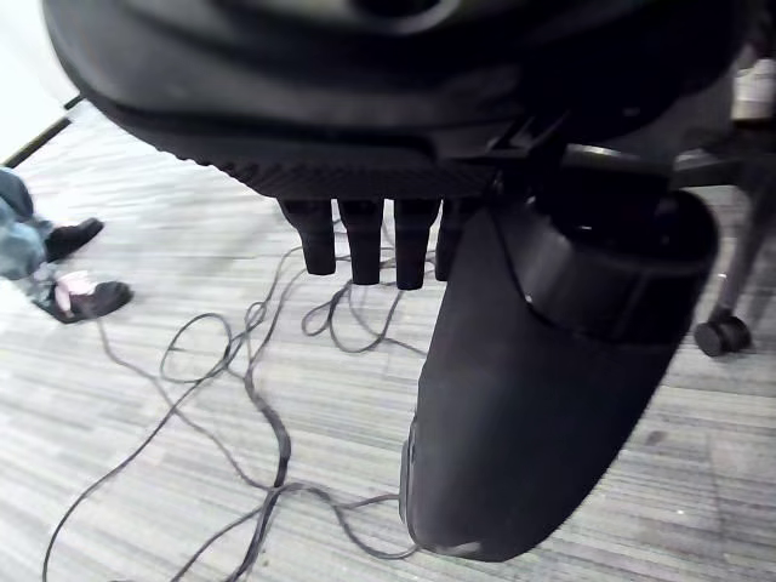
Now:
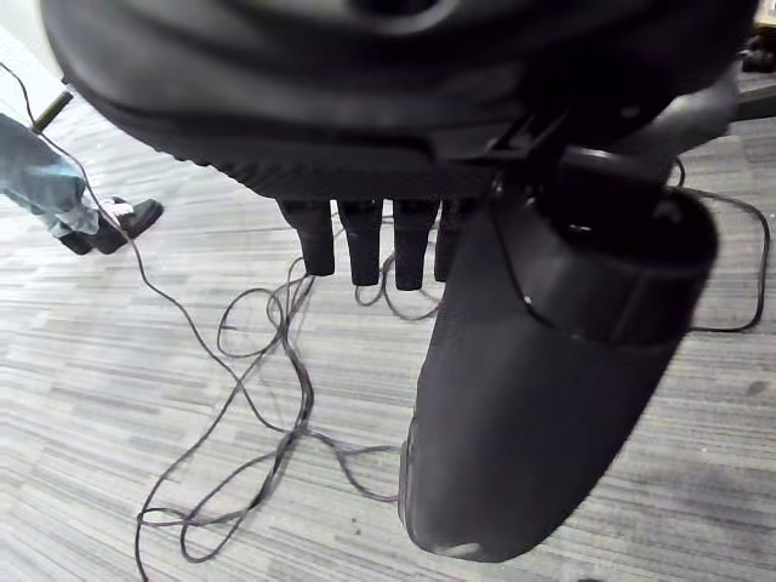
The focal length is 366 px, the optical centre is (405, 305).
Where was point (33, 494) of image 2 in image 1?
out of view
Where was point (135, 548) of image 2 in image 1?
[42, 569]
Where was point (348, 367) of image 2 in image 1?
[284, 396]
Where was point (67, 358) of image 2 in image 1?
[13, 369]
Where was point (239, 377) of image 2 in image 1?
[177, 400]
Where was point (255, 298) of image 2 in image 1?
[208, 323]
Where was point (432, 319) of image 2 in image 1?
[371, 354]
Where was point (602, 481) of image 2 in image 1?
hidden
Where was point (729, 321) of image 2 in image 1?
hidden
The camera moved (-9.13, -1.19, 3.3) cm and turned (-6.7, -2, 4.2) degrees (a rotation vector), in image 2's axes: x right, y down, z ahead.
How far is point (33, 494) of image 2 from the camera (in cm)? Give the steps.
In image 1: out of view, so can't triangulate
Depth by eye ≈ 83.3 cm
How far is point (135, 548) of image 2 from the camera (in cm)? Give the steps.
In image 1: (42, 569)
Lens distortion: too large to triangulate
Depth by eye ≈ 68.6 cm
